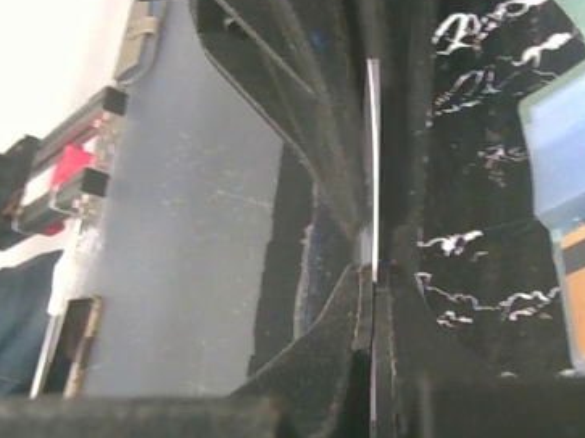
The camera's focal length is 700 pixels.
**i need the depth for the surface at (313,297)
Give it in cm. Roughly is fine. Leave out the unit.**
45

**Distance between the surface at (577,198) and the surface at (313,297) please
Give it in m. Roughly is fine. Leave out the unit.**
0.20

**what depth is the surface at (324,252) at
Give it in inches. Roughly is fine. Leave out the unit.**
18

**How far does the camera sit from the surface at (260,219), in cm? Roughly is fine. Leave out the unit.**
53

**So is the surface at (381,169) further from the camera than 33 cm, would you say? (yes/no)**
no

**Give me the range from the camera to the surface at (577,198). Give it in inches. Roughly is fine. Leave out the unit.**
11

